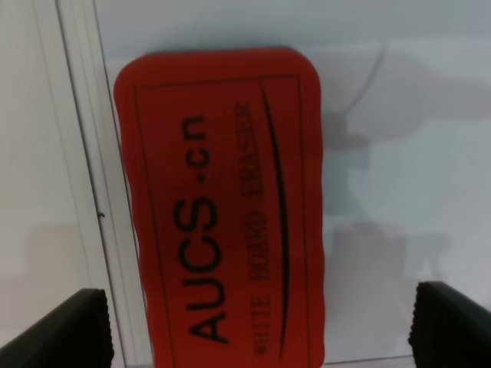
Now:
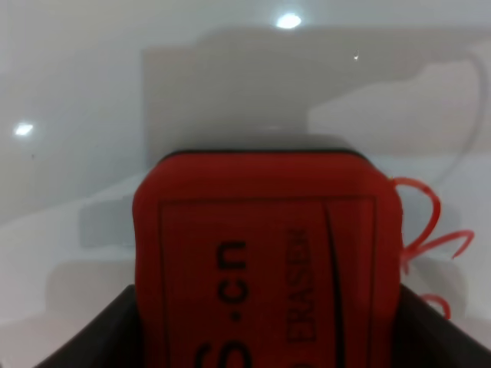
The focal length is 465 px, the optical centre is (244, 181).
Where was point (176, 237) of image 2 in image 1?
moved
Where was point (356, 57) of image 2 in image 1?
out of view
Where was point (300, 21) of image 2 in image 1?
out of view
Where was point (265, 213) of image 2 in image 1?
moved
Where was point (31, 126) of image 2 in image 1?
out of view
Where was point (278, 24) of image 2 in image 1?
out of view
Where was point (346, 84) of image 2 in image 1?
out of view
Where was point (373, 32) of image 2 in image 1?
out of view
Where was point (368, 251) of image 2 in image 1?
moved
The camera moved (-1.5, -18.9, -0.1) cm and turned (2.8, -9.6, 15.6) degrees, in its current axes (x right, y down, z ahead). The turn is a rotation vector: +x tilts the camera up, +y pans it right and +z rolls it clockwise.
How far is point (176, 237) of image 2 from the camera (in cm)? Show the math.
Same point in image 1: it moved, so can't triangulate
Depth by eye: about 8.8 cm
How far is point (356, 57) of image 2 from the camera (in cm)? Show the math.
Same point in image 1: out of view, so can't triangulate
Depth by eye: about 10.0 cm
